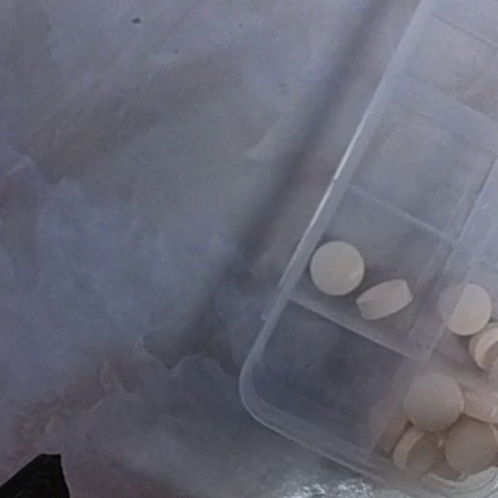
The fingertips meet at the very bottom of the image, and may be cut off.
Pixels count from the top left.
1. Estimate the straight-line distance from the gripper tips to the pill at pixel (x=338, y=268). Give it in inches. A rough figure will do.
about 2 in
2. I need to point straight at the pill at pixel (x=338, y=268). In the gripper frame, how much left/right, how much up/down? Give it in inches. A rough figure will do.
right by 1 in, up by 1 in
